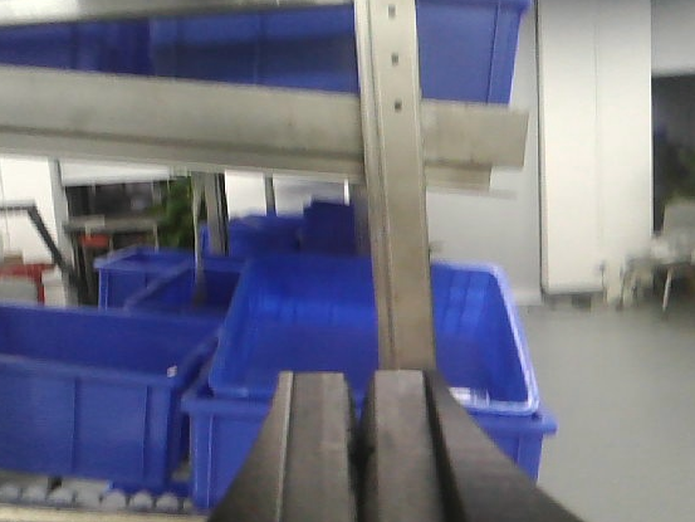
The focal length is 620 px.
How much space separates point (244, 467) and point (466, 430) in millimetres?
33

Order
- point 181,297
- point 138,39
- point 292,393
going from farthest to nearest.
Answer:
point 181,297
point 138,39
point 292,393

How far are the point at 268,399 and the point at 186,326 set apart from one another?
388mm

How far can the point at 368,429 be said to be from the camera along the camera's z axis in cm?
9.9

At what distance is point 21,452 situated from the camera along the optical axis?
0.876 m

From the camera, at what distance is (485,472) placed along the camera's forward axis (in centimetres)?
8.2

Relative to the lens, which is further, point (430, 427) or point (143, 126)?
point (143, 126)

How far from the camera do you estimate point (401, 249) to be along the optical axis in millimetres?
645

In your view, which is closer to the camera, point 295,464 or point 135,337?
point 295,464

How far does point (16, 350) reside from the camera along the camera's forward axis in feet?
3.731

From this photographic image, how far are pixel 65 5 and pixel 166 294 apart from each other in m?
0.786

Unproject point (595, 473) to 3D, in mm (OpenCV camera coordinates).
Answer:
(874, 750, 2215)

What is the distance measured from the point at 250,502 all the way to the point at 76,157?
0.710 metres

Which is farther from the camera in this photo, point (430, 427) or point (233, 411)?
point (233, 411)

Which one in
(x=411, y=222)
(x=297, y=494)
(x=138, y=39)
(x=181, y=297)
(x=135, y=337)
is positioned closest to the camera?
(x=297, y=494)

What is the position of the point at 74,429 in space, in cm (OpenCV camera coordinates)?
(-37.2, 23.0, 86.8)

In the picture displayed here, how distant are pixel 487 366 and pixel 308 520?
38.50 inches

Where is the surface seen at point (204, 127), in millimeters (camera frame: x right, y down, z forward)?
(-157, -146, 681)

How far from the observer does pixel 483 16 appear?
0.717m

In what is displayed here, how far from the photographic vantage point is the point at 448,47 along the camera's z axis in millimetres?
720

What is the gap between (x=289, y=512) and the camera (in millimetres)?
80

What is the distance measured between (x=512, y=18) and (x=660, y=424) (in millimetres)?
2281

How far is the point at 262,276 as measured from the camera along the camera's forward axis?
1.023 metres
